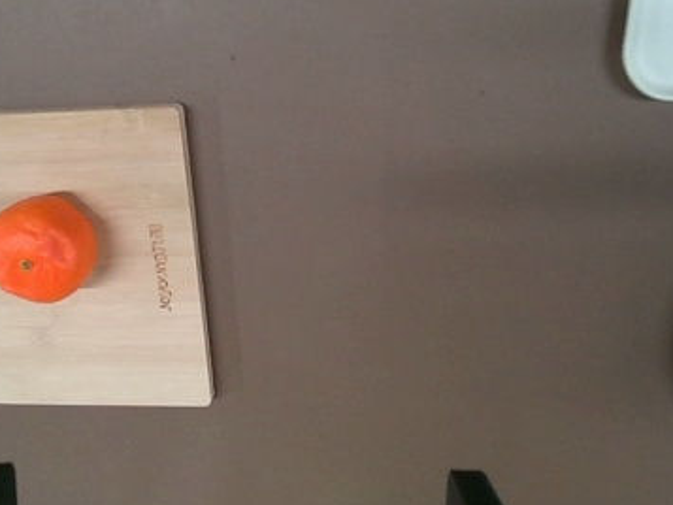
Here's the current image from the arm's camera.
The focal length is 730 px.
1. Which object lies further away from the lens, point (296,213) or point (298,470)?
point (298,470)
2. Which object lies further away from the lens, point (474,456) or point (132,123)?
point (474,456)
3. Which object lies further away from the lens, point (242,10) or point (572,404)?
point (572,404)
